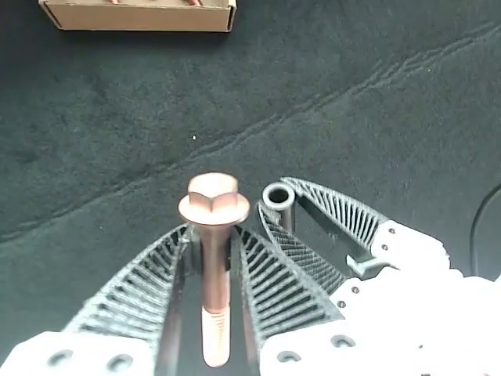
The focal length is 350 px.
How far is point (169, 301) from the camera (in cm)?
8.8
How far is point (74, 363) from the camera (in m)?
0.068
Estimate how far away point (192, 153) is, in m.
0.314
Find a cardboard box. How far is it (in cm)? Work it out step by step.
Location: (70, 15)
Opposite edges: (48, 16), (234, 16)
Size in pixels = 234 - 48 = 186 px
True size ~ 14.9 cm
Depth = focal length * true size / size in pixels = 350 * 14.9 / 186 = 28.0 cm
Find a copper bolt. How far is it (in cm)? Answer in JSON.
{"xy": [214, 207], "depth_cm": 11.0}
